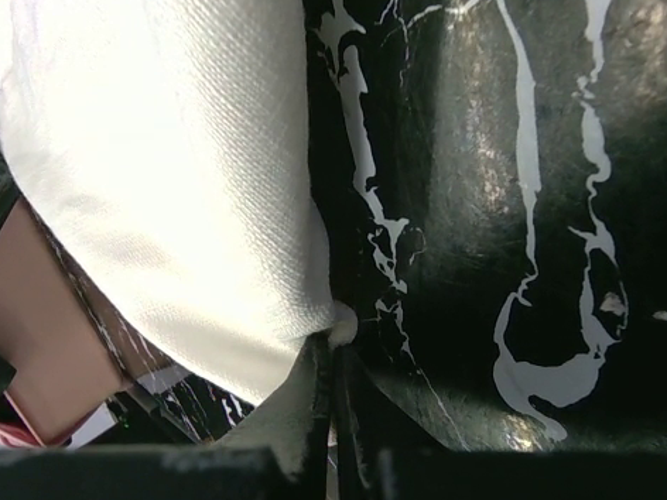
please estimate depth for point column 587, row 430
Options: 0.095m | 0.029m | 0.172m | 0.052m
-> 0.095m
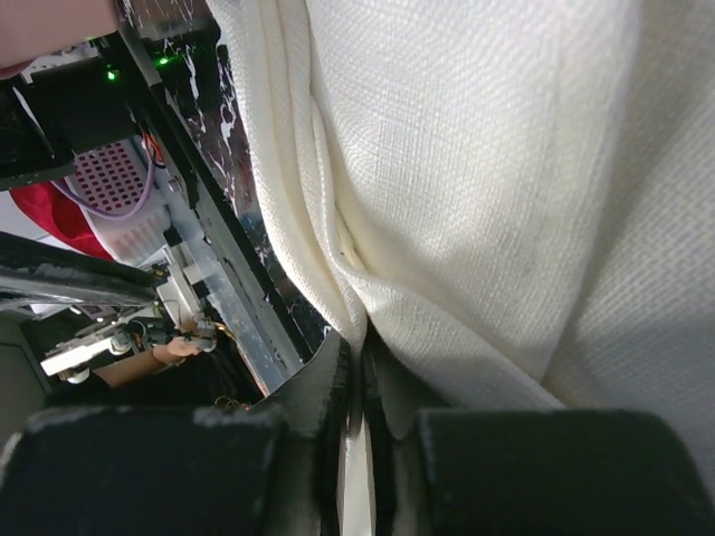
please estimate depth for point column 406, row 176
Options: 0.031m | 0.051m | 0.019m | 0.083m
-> 0.083m
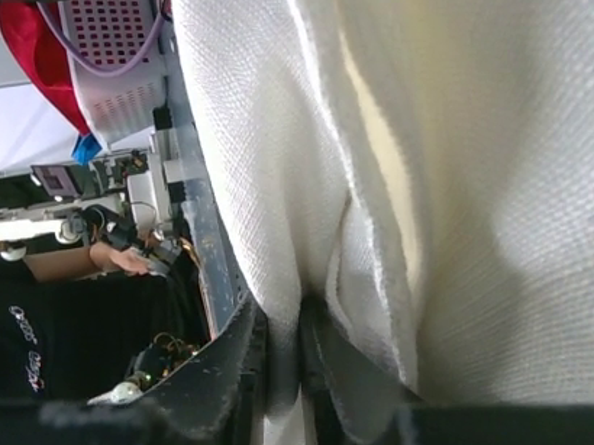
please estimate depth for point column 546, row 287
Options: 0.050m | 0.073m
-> 0.073m
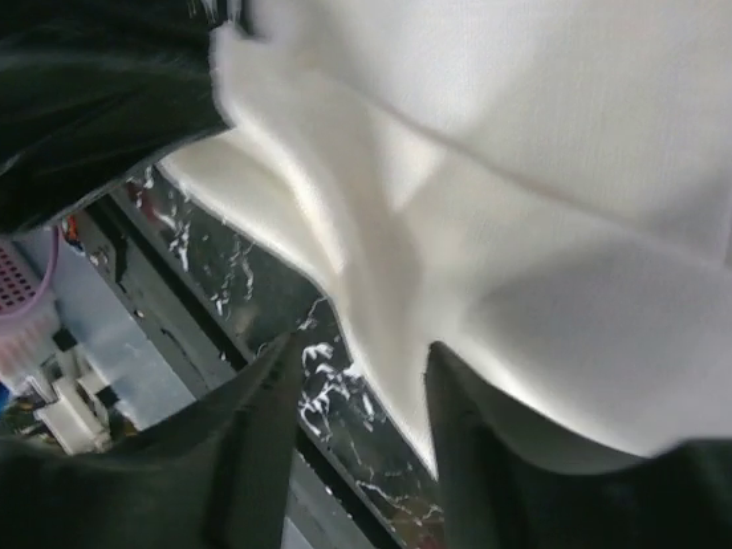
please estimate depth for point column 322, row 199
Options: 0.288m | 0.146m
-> 0.146m
